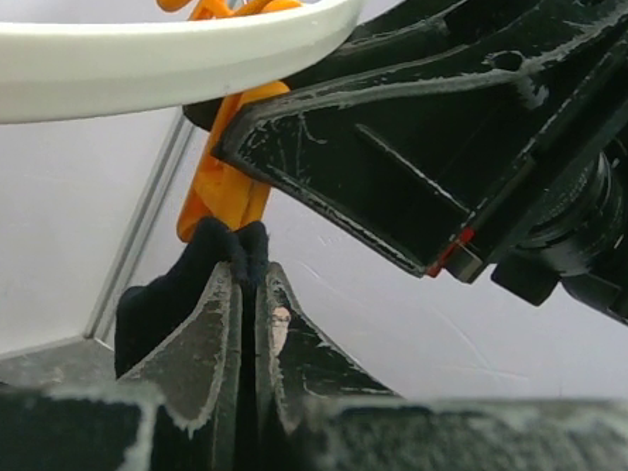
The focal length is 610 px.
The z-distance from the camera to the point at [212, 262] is 15cm.
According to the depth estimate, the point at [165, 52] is 10cm from the camera.
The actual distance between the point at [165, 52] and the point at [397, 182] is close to 9cm.
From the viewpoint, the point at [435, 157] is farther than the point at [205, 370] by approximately 9cm.
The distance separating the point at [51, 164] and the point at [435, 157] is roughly 65cm.
